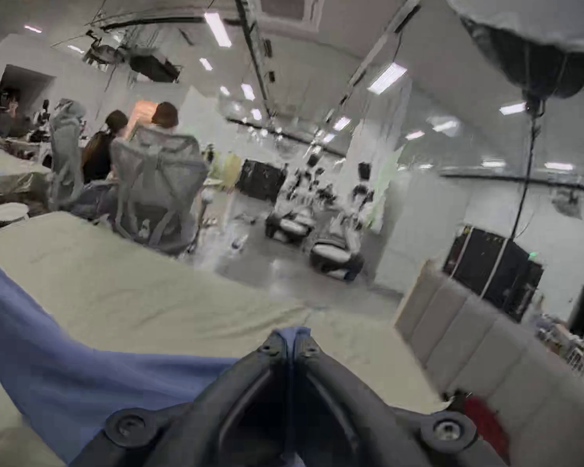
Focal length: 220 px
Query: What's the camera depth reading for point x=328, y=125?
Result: ~22.8 ft
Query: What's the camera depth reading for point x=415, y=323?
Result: ~2.7 ft
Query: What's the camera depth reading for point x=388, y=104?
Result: ~16.3 ft
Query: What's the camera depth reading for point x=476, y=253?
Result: ~10.1 ft
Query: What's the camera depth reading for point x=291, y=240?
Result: ~12.0 ft
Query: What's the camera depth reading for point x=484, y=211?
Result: ~16.8 ft
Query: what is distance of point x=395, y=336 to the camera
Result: ~2.9 ft
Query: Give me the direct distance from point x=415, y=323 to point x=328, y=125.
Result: ~24.2 ft
